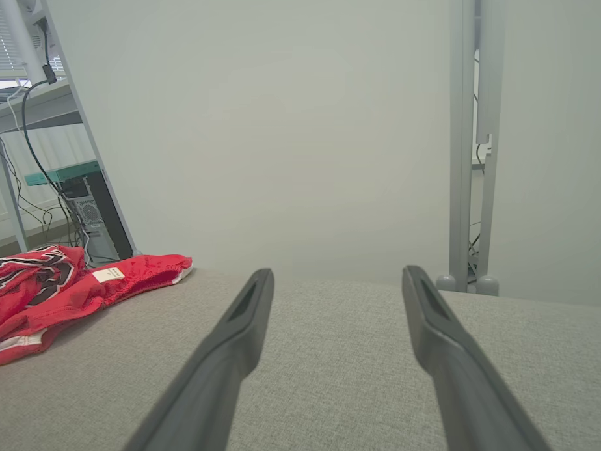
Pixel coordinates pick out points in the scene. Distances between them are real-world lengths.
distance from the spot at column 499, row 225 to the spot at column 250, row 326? The distance is about 56.3 cm.
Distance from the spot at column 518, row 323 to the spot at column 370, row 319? Around 13.2 cm.
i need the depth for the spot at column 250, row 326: 8.1 cm.
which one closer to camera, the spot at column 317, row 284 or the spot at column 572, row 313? The nearer one is the spot at column 572, row 313.
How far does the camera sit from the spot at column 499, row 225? It's roughly 51.9 cm from the lens.
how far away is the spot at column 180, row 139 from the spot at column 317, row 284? Somewhere around 56.0 cm.
